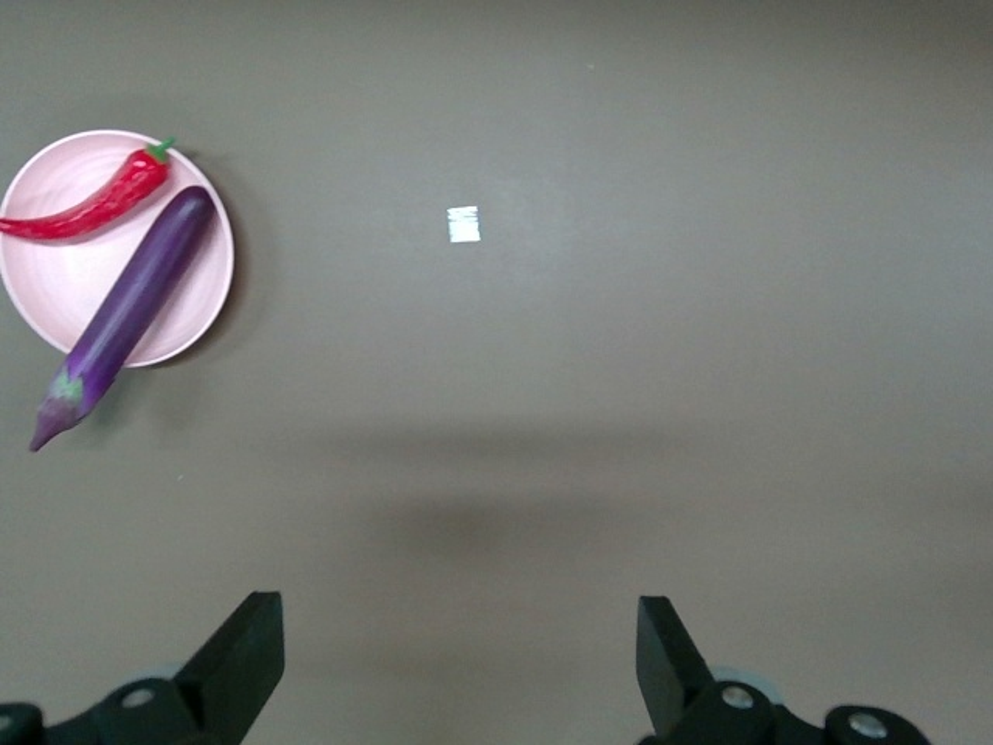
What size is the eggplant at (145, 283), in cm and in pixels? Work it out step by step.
Real span ≈ 25.5 cm
Edges: (37, 450), (205, 192)
Span in the image = √((205 − 37)² + (450 − 192)²) = 308 px
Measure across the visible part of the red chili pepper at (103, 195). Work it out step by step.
Real span ≈ 14.1 cm
Edges: (21, 237), (168, 164)
Span in the image = √((168 − 21)² + (237 − 164)²) = 164 px
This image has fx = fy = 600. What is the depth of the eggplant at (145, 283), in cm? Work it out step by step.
Depth = focal length × real span / span in the image = 600 × 25.5 / 308 = 49.7 cm
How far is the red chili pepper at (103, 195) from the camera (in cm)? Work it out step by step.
Depth = focal length × real span / span in the image = 600 × 14.1 / 164 = 51.6 cm
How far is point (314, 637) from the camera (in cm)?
57.6
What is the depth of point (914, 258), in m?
0.531
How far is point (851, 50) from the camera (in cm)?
51.3
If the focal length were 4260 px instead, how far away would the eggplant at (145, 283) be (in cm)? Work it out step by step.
Depth = focal length × real span / span in the image = 4260 × 25.5 / 308 = 352.7 cm
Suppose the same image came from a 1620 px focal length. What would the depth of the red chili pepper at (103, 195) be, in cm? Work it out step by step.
Depth = focal length × real span / span in the image = 1620 × 14.1 / 164 = 139.3 cm
